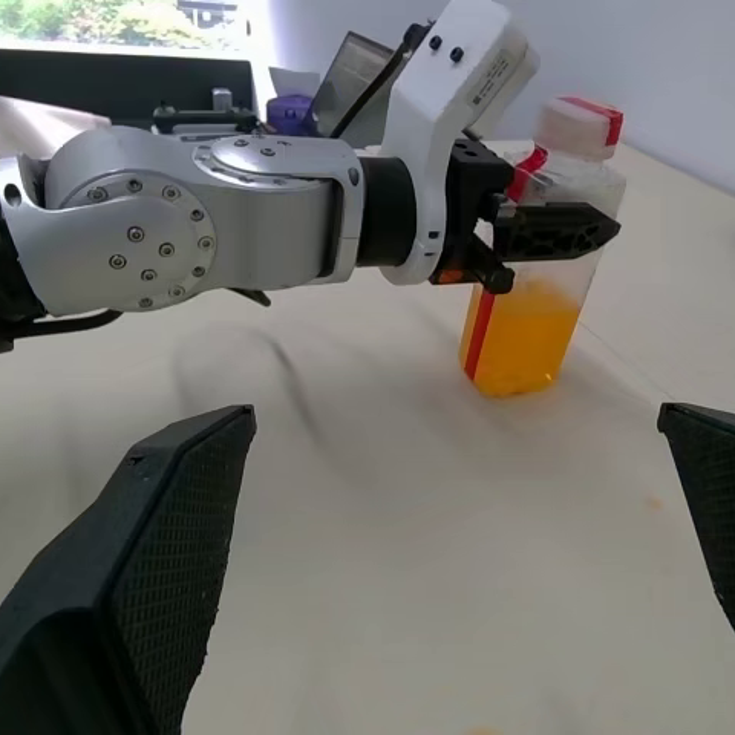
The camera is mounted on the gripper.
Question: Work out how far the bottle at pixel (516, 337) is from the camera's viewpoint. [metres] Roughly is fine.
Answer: Around 0.33 m.

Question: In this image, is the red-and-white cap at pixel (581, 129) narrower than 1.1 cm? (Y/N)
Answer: N.

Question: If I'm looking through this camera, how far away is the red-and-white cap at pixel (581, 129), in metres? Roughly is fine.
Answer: The camera is 0.27 m from the red-and-white cap at pixel (581, 129).

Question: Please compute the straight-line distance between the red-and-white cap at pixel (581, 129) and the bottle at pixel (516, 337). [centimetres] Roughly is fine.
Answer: Just about 11 cm.

